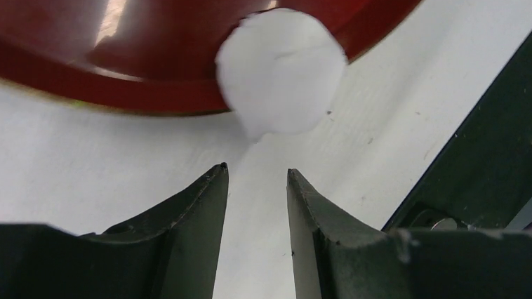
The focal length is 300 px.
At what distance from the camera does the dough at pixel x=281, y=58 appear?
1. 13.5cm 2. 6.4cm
1
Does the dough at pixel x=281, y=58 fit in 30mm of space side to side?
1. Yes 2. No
2
